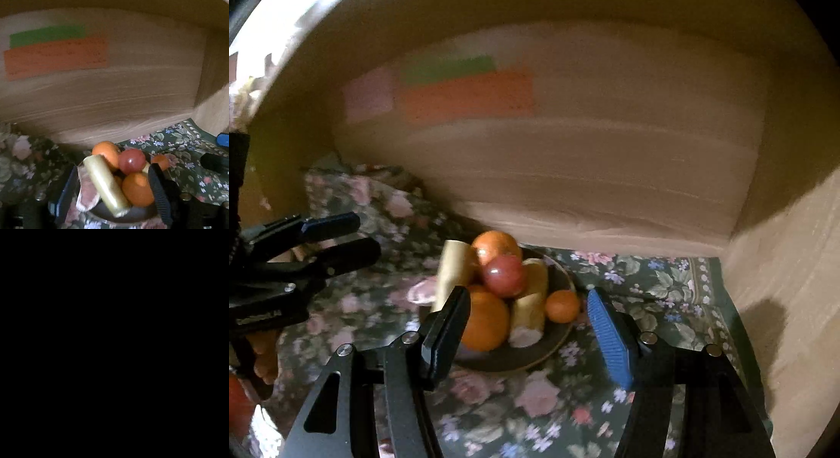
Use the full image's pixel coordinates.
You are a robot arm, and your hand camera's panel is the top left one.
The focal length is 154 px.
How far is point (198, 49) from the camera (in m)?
0.36
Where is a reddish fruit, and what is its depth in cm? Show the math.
Position in the image: (131, 161)
Opposite edges: (118, 164), (145, 157)
Size in the image = √((145 - 118)² + (164 - 157)²) = 28 px
Actual size ≈ 5.0 cm
Distance from the camera = focal length × actual size / size in the image = 154 × 5.0 / 28 = 27.5 cm
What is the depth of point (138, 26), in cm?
27.3
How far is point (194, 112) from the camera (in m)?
0.47
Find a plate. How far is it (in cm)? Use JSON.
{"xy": [128, 216], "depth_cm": 22.3}
